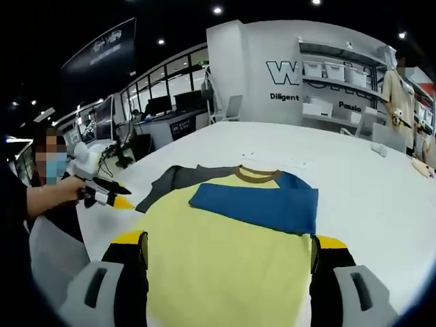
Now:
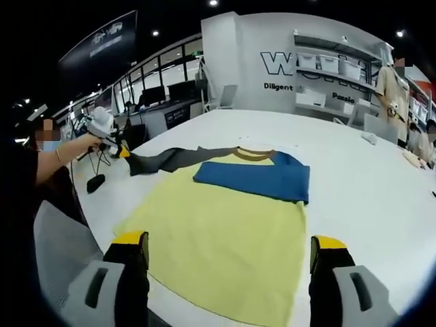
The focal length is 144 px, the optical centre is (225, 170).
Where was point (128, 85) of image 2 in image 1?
[135, 93]
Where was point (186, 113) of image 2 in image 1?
[191, 124]
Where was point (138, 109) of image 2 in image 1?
[144, 118]
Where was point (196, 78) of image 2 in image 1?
[202, 88]
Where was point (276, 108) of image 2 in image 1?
[282, 119]
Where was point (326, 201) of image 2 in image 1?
[335, 231]
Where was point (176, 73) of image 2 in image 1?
[183, 82]
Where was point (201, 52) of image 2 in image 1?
[207, 62]
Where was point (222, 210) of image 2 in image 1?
[217, 243]
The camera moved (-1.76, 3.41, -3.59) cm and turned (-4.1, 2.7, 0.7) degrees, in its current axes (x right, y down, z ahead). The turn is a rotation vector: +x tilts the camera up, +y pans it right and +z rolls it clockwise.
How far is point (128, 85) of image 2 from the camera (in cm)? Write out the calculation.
In image 1: (135, 93)
Lens distortion: too large to triangulate
Depth by eye ~ 394.2 cm
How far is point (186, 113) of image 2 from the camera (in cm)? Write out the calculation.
In image 1: (191, 124)
Lens distortion: too large to triangulate
Depth by eye ~ 233.1 cm
